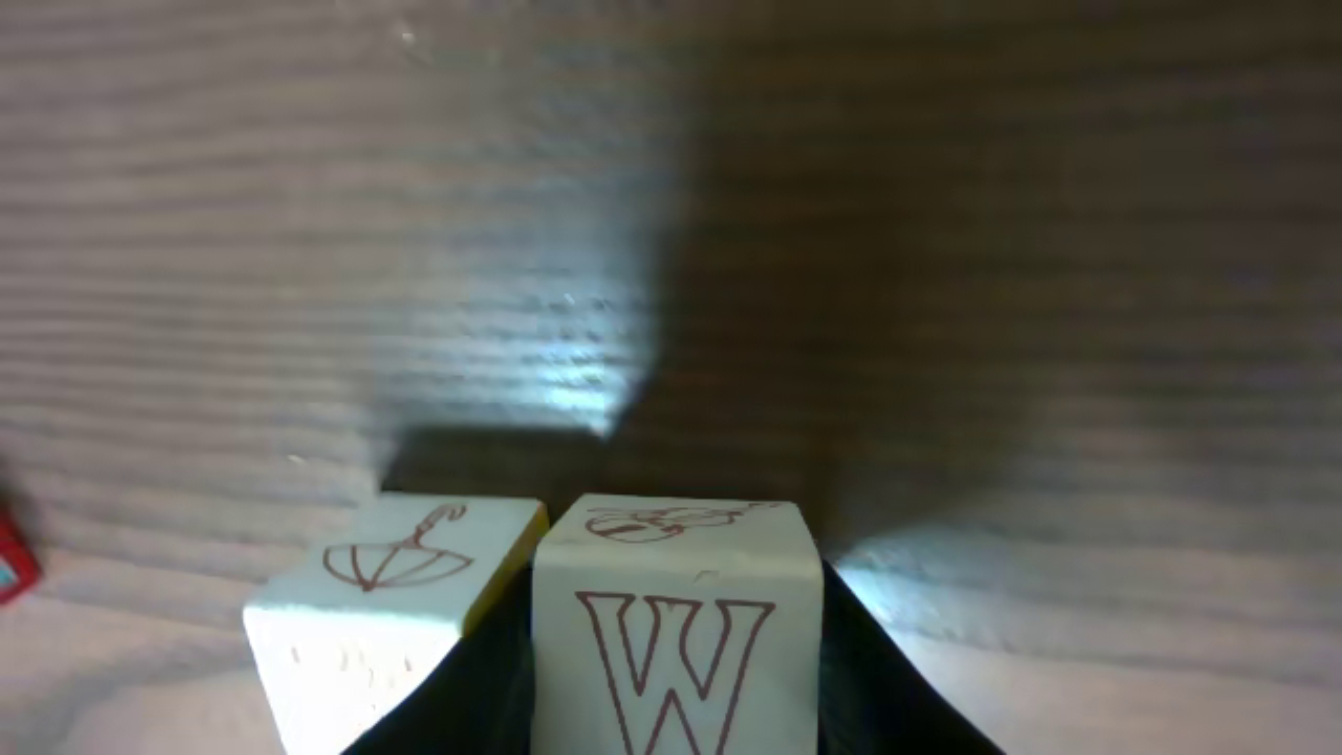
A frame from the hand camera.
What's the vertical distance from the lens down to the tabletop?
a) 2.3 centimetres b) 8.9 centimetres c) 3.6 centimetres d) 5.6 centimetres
b) 8.9 centimetres
